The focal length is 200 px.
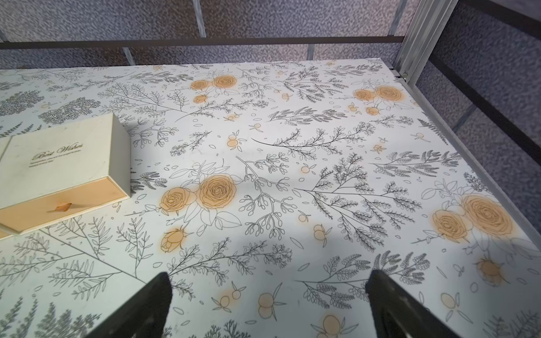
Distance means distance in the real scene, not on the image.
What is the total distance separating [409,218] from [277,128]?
0.17 m

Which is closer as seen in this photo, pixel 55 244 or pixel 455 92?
pixel 55 244

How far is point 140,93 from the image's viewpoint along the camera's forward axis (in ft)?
1.02

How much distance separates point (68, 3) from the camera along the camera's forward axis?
1.104 ft

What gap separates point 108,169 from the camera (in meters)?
0.18

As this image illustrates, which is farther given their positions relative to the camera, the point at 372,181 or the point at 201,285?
the point at 372,181

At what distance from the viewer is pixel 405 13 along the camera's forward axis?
0.38 meters

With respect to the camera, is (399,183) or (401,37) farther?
(401,37)

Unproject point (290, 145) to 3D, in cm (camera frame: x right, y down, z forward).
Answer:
(2.4, -2.6, 24.1)

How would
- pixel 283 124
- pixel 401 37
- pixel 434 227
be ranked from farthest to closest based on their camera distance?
pixel 401 37, pixel 283 124, pixel 434 227

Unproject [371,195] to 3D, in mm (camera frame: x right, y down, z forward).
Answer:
(100, 24, 200)

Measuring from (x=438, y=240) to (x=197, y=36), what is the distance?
0.46 meters

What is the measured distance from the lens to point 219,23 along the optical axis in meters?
0.37

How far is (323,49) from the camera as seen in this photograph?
16.21 inches

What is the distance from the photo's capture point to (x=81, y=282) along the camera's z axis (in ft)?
0.50

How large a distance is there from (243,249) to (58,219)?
17.6 centimetres

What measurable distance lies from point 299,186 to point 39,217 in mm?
235

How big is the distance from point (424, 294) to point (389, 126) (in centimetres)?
18.2

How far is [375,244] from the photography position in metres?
0.17

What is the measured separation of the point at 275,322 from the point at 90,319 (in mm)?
129

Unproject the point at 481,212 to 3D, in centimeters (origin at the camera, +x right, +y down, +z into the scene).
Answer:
(19.6, 3.7, 18.9)

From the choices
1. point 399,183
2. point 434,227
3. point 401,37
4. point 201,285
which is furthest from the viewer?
point 401,37

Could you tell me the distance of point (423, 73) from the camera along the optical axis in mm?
382
